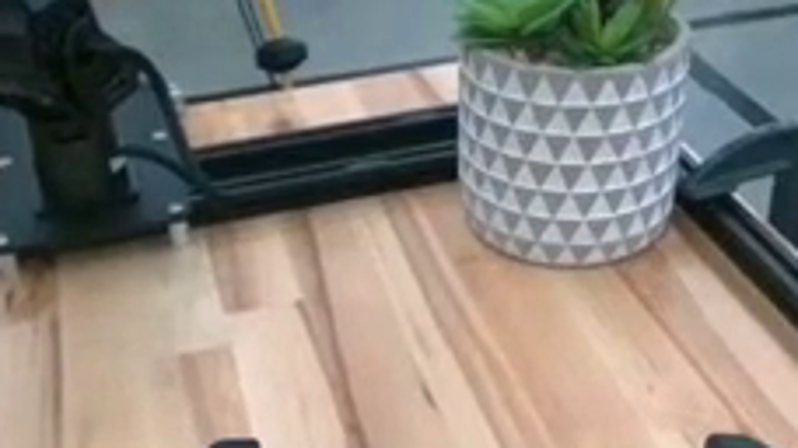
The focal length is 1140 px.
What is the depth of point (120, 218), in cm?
70.6
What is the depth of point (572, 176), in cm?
63.3
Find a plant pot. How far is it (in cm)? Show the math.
Position in the image: (568, 127)
Edges: (460, 145), (677, 145)
Span in pixels = 677 - 460 = 217 px
Actual span: about 12.4 cm
Distance = focal length * actual span / span in pixels = 1140 * 12.4 / 217 = 65.1 cm
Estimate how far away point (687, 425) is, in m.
0.55
